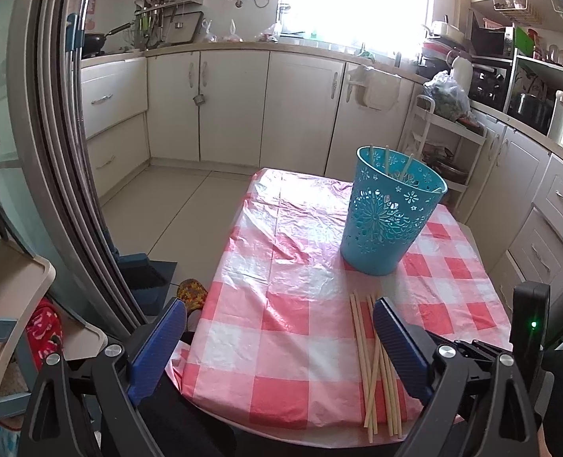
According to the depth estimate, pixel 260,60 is 100 cm from the camera.
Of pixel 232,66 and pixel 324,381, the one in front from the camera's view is pixel 324,381.
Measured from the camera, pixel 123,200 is 113 cm away.
